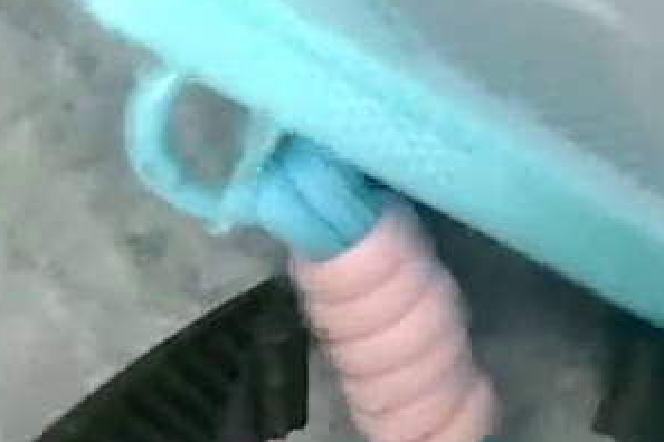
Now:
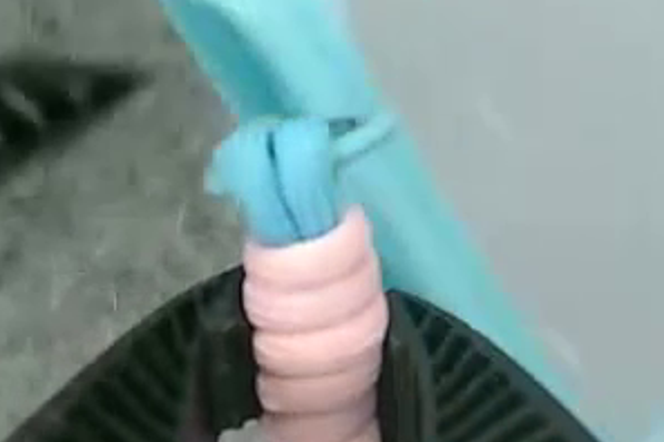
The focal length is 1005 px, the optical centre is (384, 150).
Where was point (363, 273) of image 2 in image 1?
moved
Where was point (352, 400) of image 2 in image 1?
moved
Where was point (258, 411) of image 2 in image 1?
on the gripper
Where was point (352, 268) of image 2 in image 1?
moved
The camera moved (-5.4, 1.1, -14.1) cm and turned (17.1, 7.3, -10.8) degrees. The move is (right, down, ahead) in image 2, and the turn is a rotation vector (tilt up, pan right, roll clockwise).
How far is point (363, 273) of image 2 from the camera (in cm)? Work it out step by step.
Same point in image 1: it moved, so can't triangulate
Depth by eye ≈ 11.3 cm
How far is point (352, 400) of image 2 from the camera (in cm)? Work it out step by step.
Same point in image 1: it moved, so can't triangulate
Depth by eye ≈ 11.6 cm
